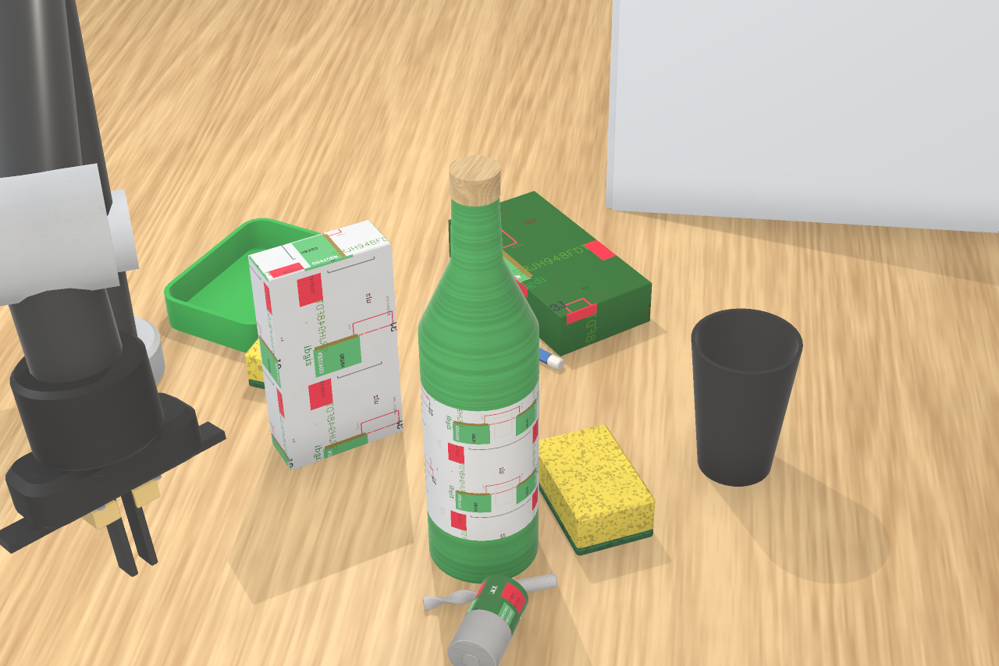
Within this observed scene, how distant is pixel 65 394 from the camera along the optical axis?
2.485ft

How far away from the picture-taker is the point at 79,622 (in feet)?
3.340

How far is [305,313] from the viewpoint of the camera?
42.03 inches

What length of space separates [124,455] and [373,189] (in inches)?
28.17

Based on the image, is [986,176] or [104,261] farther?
[986,176]

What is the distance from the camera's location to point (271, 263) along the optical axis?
105.4cm

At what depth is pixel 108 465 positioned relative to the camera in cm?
79.1

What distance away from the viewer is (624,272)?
4.179 feet

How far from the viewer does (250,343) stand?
1.250m

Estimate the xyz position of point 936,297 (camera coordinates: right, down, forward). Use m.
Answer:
(0.371, -0.030, 1.309)

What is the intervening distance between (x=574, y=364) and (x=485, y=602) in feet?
0.991

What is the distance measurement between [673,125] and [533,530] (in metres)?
0.474

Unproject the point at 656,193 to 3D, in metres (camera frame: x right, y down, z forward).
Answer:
(0.144, -0.128, 1.412)

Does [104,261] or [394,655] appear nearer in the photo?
[104,261]

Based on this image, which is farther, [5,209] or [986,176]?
[986,176]

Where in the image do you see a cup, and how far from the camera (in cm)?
(740, 397), 105.9 cm

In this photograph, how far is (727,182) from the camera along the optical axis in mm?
1395

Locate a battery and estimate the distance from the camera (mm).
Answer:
[488,623], 970 mm

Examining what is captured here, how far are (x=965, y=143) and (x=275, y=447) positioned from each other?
25.67 inches
